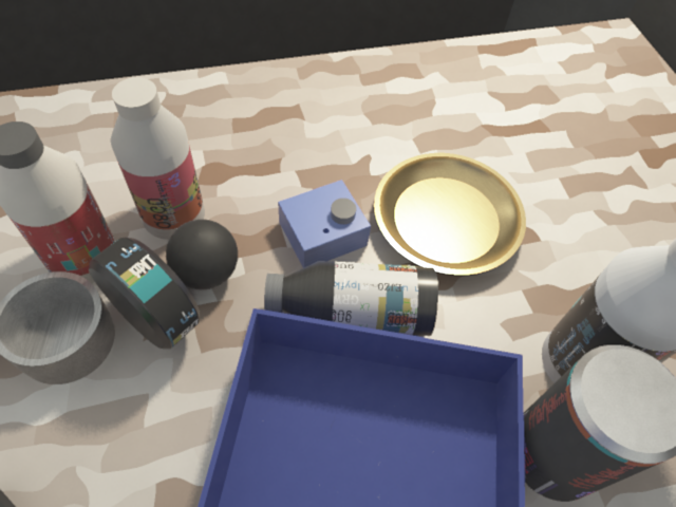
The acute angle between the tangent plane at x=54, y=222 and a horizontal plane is 89 degrees.
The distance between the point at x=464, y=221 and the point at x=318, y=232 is 14.0 cm.
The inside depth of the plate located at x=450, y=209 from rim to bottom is 1.4 cm.
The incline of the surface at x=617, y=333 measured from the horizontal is 89 degrees.
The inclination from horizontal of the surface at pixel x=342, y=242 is 89 degrees.
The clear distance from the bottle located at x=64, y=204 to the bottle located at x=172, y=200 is 2.6 cm.
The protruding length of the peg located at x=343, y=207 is 0.9 cm.
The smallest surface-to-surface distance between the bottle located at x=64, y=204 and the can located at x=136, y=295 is 2.1 cm.
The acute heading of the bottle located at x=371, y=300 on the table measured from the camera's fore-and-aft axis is 88 degrees.
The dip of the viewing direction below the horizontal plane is 57 degrees.
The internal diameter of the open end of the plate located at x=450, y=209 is 12.7 cm.
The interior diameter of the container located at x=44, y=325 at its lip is 6.5 cm.
